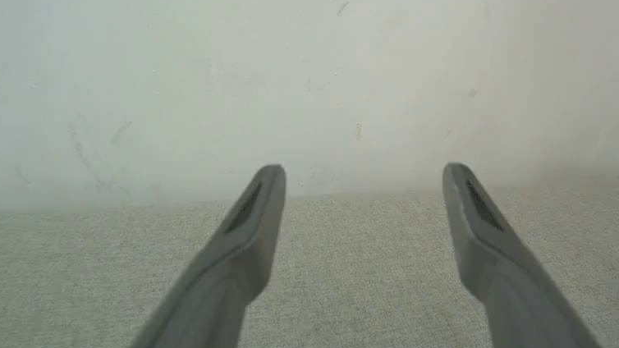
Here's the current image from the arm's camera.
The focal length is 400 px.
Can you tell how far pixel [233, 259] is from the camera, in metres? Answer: It's 0.080 m away.
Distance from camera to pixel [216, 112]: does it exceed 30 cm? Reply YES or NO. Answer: YES
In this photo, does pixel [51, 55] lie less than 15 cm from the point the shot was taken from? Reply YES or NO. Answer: NO
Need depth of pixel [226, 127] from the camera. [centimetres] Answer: It's 41.2 cm away.
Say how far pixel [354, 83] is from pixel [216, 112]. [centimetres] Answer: Somewhere around 13.5 cm.
